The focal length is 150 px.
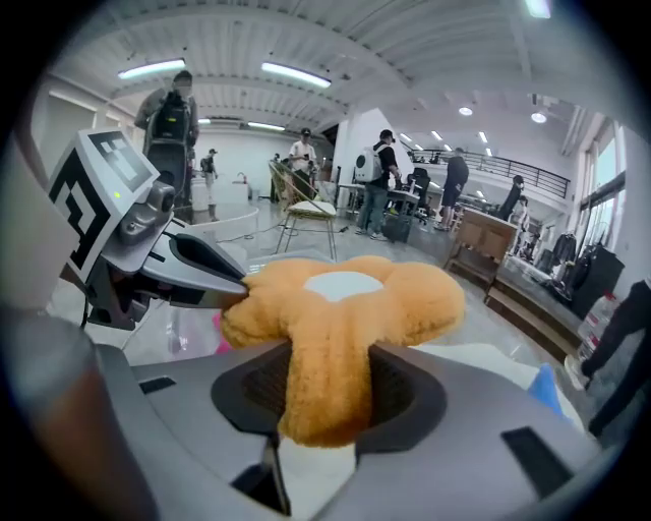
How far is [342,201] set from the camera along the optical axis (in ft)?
11.685

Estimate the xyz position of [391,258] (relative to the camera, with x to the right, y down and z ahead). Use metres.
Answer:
(0.689, -0.032, 1.679)

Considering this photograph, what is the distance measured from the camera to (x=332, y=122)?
11.296ft

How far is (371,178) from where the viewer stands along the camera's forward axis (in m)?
1.842

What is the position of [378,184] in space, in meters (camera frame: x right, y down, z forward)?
(0.692, -1.105, 2.012)

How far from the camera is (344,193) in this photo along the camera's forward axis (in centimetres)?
349.4

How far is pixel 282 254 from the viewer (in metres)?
0.686

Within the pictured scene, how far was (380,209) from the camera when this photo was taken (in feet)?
7.321

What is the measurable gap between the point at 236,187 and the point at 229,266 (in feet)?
10.641

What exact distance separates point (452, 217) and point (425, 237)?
124.0cm

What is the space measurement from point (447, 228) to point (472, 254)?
1510 mm

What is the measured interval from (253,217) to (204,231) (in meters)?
0.237

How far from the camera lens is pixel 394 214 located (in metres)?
2.401

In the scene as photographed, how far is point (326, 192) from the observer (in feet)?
11.796
